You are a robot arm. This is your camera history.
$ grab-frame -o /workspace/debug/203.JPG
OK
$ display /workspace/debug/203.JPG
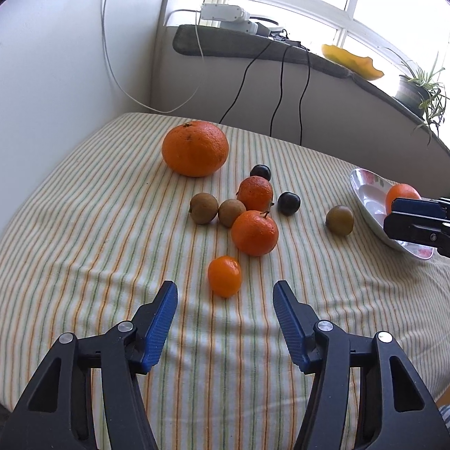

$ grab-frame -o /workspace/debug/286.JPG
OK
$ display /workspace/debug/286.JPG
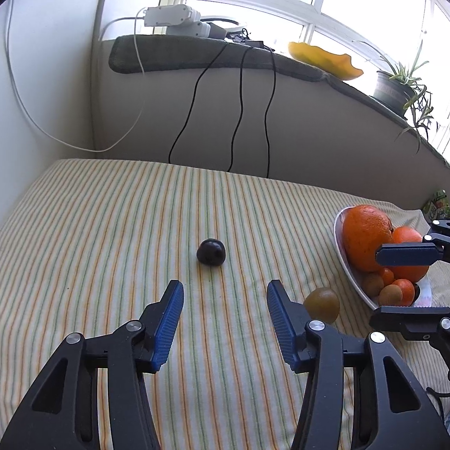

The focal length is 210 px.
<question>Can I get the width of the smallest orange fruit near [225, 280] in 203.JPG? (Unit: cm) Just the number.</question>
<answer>2.3</answer>
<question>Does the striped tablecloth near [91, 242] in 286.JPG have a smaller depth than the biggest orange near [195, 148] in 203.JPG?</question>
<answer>Yes.</answer>
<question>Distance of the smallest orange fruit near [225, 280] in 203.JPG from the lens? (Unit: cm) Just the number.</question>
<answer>13.6</answer>
